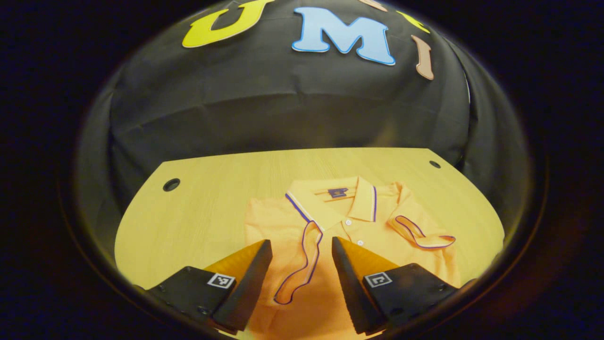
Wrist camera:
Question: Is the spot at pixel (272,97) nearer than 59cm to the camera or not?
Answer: yes

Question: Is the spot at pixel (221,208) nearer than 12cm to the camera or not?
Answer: no

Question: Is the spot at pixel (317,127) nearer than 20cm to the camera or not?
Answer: no

